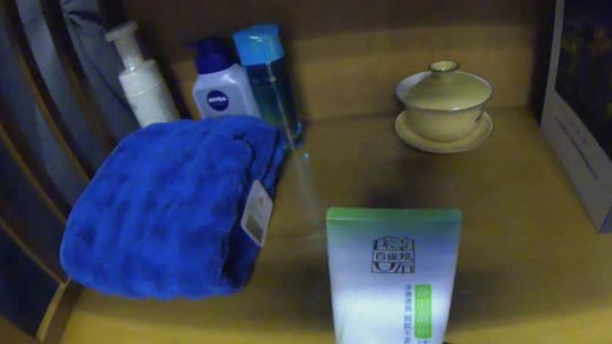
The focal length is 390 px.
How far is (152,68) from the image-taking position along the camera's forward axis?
1.332ft

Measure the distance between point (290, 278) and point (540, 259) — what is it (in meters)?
0.19

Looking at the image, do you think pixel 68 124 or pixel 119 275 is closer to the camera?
pixel 119 275

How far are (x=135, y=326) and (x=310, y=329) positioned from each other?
0.500 ft

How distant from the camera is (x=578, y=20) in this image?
0.24m

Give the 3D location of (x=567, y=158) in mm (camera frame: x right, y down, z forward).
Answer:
(245, -20, 306)

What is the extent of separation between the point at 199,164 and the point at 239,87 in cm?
11.0

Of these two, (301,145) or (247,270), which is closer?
(247,270)

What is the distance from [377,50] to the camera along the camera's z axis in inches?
15.89

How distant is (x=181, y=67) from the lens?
17.70 inches

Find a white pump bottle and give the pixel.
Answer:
(142, 77)

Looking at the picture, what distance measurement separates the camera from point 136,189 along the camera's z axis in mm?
323

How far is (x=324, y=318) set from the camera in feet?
0.82

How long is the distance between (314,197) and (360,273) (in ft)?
0.79

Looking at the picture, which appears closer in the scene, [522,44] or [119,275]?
[119,275]

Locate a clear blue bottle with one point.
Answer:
(269, 77)

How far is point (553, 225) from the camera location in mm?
265

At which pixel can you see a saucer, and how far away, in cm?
(454, 146), 35.5 cm

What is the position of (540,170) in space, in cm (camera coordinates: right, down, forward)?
(22.4, -0.6, 32.4)

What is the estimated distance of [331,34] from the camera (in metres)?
0.40

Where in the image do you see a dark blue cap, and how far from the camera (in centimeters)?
[212, 57], 37.7 centimeters
